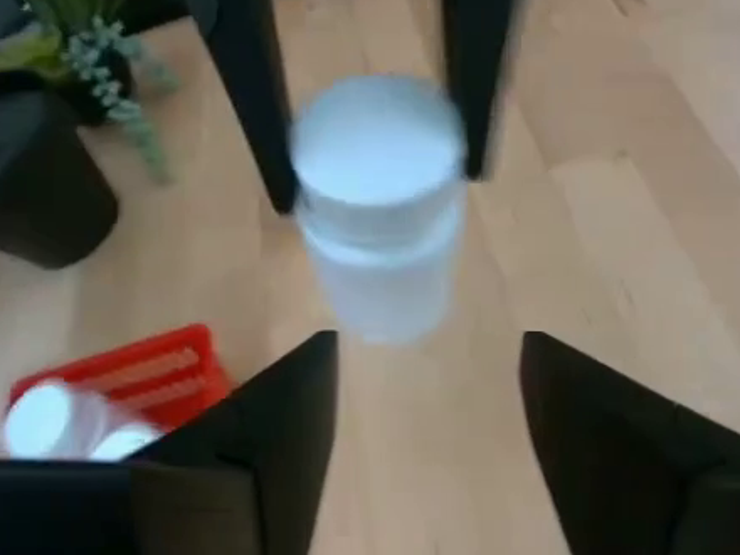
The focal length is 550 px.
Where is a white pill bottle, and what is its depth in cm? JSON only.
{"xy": [377, 132], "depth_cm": 11.6}
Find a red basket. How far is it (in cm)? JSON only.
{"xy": [160, 375], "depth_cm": 29.2}
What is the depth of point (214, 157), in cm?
41.6
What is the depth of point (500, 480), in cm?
25.2
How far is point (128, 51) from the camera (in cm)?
43.8
